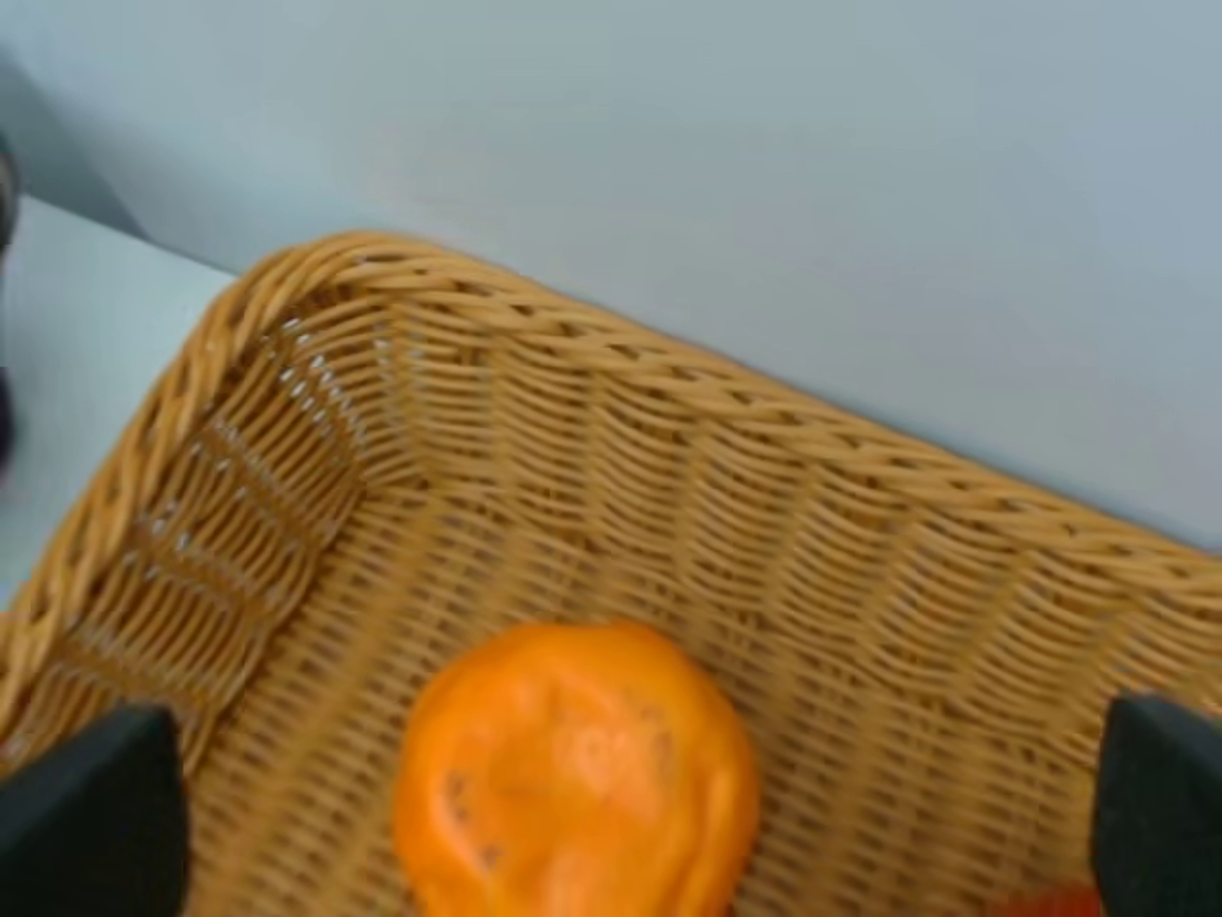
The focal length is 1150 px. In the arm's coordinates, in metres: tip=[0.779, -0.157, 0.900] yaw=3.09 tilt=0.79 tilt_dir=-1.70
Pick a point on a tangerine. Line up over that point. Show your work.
Tangerine: at (573, 772)
Spot straight below the gripper: (595, 842)
Error right in the picture ≈ -0.005 m
Error up in the picture ≈ 0.012 m
Picture right, in the arm's axes = (cos(yaw), sin(yaw)) = (cos(3.09), sin(3.09)) = (-0.999, 0.052)
Picture up, in the arm's axes = (-sin(yaw), cos(yaw)) = (-0.052, -0.999)
Move = error right × picture right + error up × picture up = -0.005 × (-0.999, 0.052) + 0.012 × (-0.052, -0.999) = (0.004, -0.012) m
Goal = tip + move = (0.779, -0.157) + (0.004, -0.012) = (0.783, -0.169) m
Distance to move = √(0.004² + (-0.012)²) = 0.013 m
Lined up before moving (within 0.02 m)? 0.013 < 0.02, so yes
